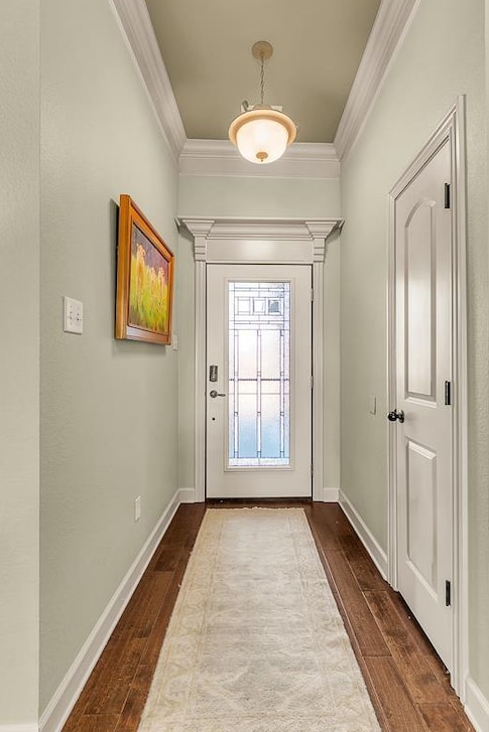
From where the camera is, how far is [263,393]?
3.95 m

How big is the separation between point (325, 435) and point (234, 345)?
1.04 meters

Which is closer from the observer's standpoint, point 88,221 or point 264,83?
point 88,221

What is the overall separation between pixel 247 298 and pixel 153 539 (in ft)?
6.42

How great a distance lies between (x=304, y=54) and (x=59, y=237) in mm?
1985

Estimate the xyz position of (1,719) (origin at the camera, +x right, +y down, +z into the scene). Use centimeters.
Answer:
(-69, 100, 144)

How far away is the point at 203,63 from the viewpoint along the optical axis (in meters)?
2.80

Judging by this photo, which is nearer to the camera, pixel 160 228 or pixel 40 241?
pixel 40 241

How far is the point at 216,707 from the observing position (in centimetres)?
162

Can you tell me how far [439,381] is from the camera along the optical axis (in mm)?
1817

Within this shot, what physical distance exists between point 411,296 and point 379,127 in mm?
1160

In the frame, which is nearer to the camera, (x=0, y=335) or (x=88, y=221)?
(x=0, y=335)

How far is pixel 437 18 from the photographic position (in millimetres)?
1781

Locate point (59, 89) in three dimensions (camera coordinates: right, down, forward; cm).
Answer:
(-58, -88, 154)

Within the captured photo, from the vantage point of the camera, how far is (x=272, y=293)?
395 centimetres

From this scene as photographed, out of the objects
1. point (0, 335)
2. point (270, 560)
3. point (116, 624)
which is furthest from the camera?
point (270, 560)

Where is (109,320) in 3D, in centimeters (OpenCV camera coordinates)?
(-57, -19, 207)

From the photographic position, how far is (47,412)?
1477mm

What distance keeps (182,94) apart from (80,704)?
3.25 metres

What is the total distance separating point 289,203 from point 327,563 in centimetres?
269

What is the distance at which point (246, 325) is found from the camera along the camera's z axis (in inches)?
155

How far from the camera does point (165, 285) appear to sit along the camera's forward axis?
124 inches

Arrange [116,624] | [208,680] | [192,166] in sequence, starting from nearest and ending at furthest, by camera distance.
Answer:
[208,680], [116,624], [192,166]
